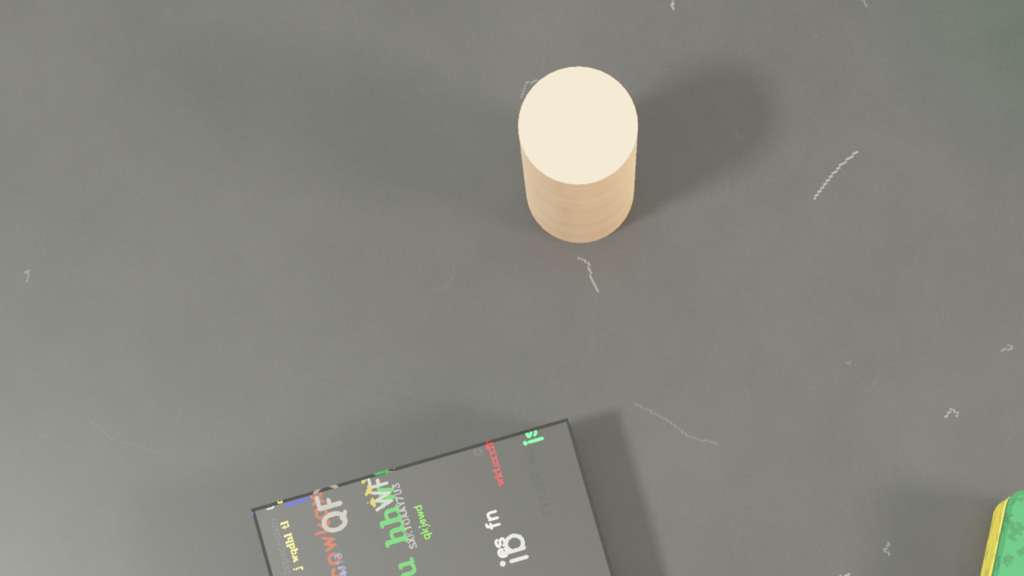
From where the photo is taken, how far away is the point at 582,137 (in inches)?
28.67

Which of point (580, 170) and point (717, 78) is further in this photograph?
point (717, 78)

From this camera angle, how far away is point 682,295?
80.4 cm

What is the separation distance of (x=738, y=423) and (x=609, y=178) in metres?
0.092

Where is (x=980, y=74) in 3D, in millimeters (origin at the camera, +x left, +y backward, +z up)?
(-103, -809, 47)

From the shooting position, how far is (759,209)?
31.75 inches

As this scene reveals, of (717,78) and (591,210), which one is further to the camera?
(717,78)

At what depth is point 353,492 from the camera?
77.1cm

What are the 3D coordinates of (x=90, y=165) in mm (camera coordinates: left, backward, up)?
(93, -811, 27)

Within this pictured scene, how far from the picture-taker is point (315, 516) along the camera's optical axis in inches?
30.35

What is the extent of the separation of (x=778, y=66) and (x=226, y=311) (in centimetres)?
13.3

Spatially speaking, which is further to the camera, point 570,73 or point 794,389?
point 794,389

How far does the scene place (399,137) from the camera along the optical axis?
0.810m

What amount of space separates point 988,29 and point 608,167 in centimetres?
12.4

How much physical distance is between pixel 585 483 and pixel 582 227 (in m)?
0.056

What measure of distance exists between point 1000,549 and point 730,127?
0.373 feet

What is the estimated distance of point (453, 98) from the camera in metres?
0.811

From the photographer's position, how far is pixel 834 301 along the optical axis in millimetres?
803

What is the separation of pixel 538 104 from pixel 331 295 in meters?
0.097

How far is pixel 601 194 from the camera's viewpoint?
29.33 inches

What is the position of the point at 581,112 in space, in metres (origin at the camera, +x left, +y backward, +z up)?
(-0.014, -0.729, 0.035)
